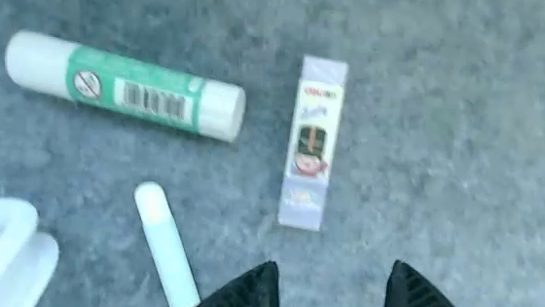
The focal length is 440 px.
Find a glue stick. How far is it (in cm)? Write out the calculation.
Position in the image: (44, 63)
Edges: (6, 53), (243, 117)
Size in pixels = sqrt((243 - 6)^2 + (117 - 53)^2) = 245 px
Real size: about 8.8 cm
Depth = focal length * real size / size in pixels = 440 * 8.8 / 245 = 15.8 cm
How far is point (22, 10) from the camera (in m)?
0.17
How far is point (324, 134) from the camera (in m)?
0.16
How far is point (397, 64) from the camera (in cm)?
16.9
